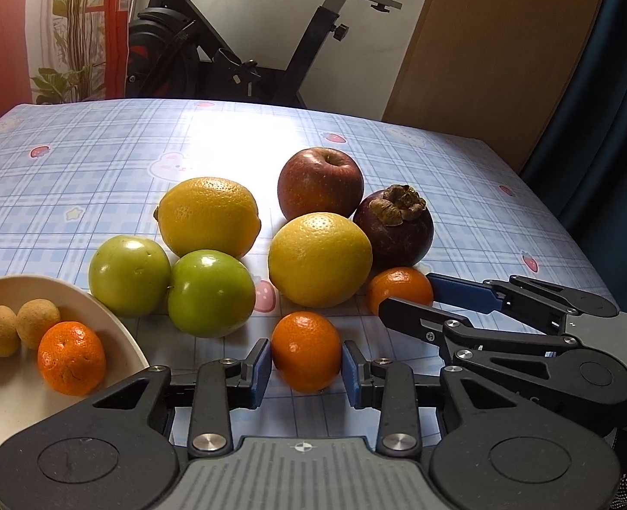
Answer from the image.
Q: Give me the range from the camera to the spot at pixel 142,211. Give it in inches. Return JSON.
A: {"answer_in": 8.7}
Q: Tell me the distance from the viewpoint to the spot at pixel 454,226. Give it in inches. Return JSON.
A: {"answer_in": 12.0}
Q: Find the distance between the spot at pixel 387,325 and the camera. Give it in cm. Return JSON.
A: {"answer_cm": 18.0}
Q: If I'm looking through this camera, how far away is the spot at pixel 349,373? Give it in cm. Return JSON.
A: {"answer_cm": 12.0}
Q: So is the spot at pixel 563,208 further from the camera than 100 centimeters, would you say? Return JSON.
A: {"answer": false}
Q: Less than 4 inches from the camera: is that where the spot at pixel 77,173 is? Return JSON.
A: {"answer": false}
